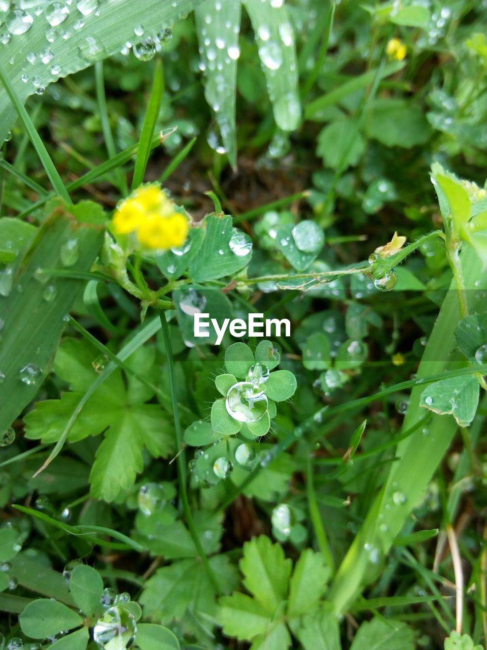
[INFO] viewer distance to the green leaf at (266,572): 8.6 cm
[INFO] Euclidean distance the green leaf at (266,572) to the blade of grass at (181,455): 2.1 cm
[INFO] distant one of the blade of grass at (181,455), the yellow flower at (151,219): the blade of grass
